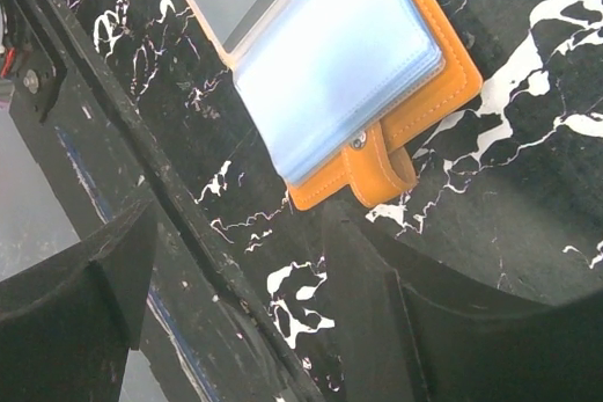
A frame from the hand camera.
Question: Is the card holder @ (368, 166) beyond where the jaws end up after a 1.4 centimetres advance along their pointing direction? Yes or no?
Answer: yes

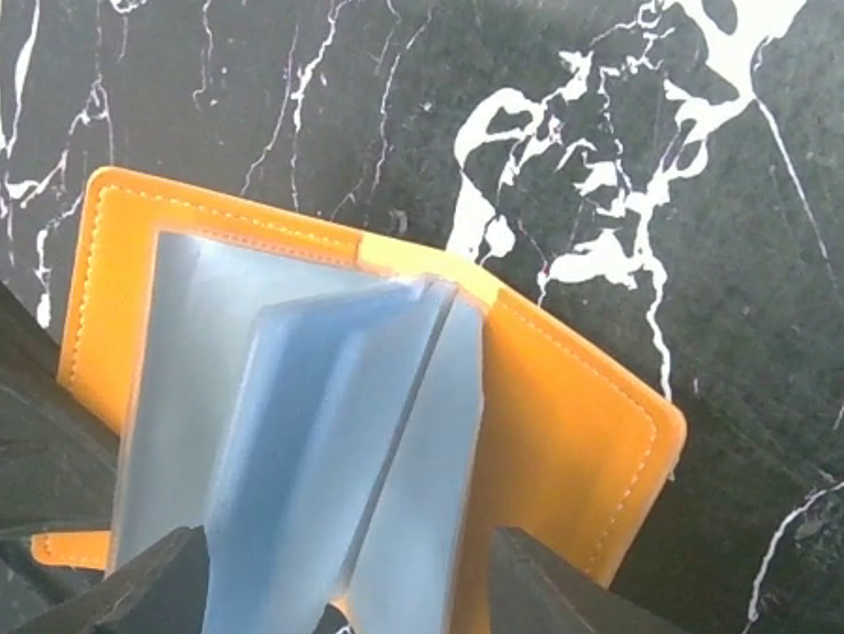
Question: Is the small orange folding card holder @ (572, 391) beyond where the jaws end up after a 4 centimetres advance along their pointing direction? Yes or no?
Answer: no

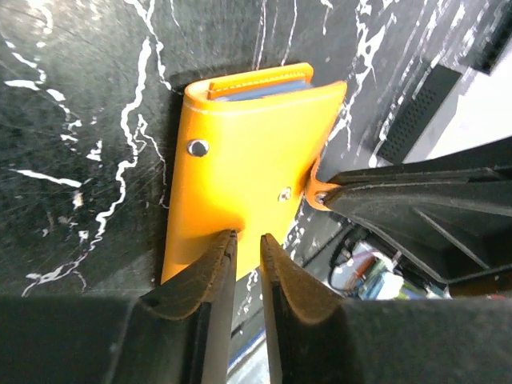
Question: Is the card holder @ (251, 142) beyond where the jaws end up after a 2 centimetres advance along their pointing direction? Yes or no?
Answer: no

